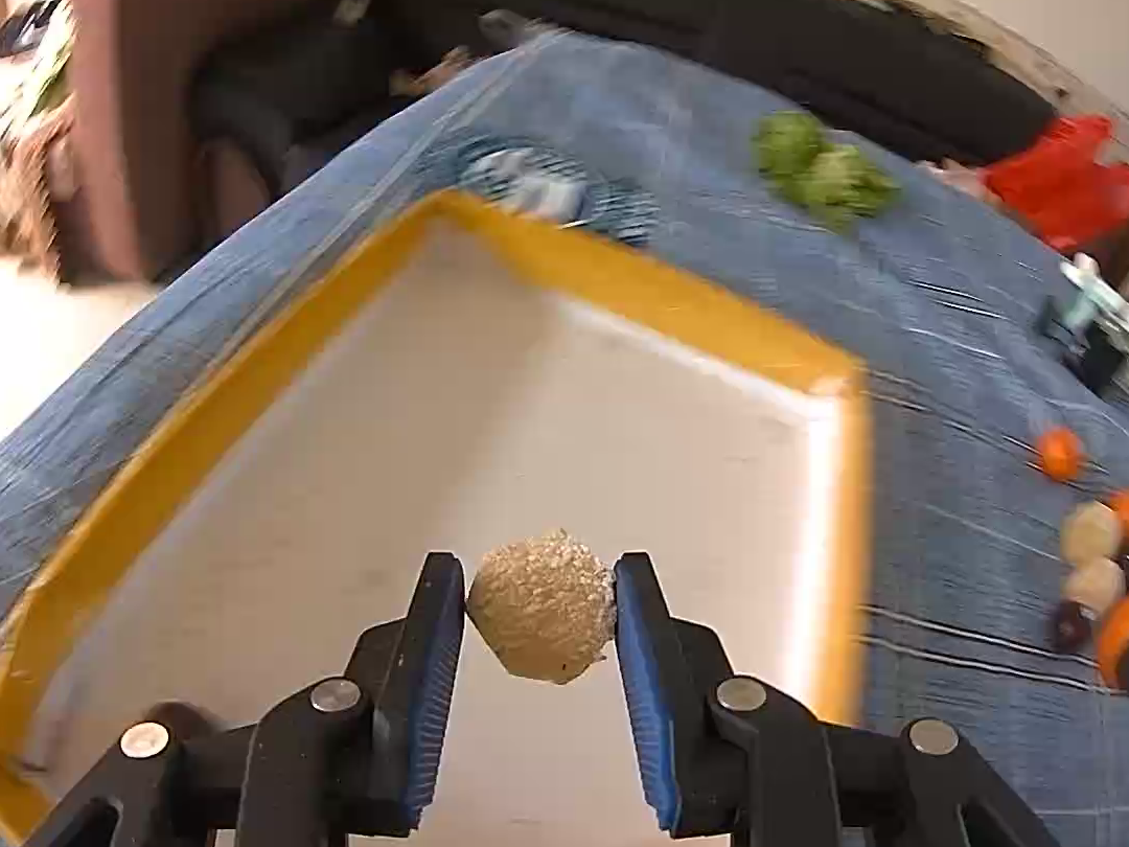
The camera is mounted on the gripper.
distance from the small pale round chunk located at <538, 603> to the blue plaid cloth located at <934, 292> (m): 0.47
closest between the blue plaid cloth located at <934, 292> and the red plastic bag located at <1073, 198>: blue plaid cloth
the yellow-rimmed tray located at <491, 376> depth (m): 0.29
